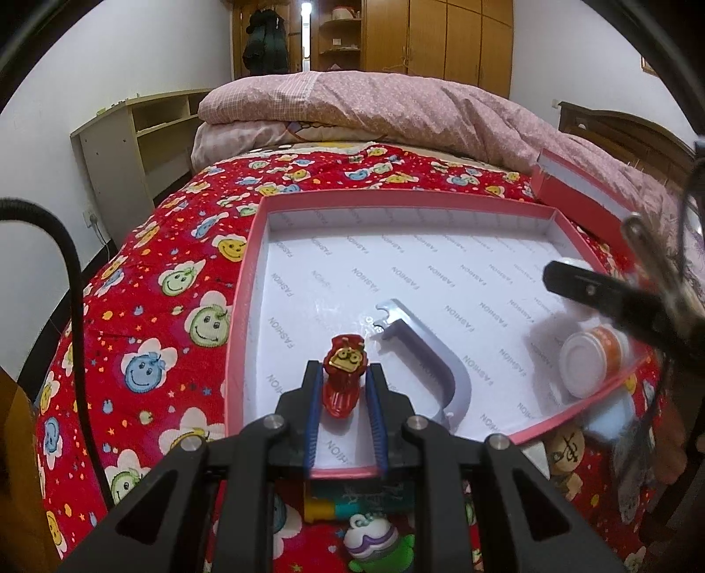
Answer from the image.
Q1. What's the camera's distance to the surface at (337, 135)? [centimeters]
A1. 55.3

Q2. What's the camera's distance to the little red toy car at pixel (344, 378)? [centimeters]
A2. 11.5

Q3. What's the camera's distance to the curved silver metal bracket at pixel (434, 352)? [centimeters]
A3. 12.2

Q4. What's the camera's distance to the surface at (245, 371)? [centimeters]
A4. 11.4

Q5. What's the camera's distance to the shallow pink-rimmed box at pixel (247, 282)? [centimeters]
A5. 13.5

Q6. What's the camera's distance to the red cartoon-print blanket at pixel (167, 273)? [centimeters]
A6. 17.2

